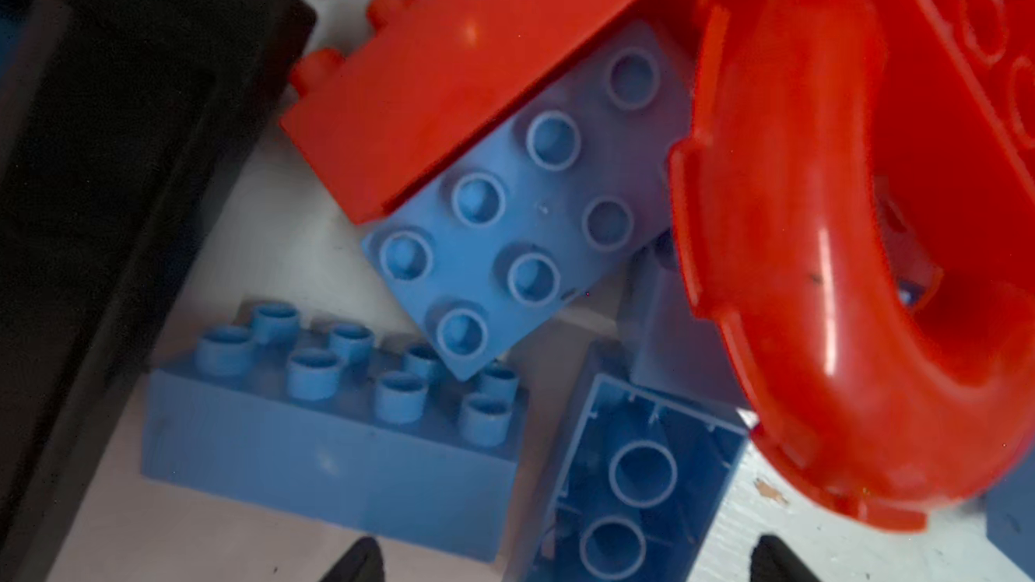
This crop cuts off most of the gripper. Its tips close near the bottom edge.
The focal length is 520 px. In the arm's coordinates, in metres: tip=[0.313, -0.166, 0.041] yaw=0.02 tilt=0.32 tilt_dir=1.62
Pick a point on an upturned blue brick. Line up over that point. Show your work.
Upturned blue brick: pixel (613, 541)
Spot straight below the gripper: (566, 523)
Offset right in the picture ≈ 0.010 m
Offset up in the picture ≈ -0.005 m
Picture right, in the arm's axes = (cos(yaw), sin(yaw)) = (cos(0.02), sin(0.02)) = (1.000, 0.020)
Picture up, in the arm's axes = (-sin(yaw), cos(yaw)) = (-0.020, 1.000)
Move = offset right × picture right + offset up × picture up = 0.010 × (1.000, 0.020) + (-0.005) × (-0.020, 1.000) = (0.010, -0.005) m
Goal = tip + move = (0.313, -0.166) + (0.010, -0.005) = (0.323, -0.171) m
Length of the move = √(0.010² + (-0.005)²) = 0.011 m
Lined up before moving (within 0.02 m)? 0.011 < 0.02, so yes
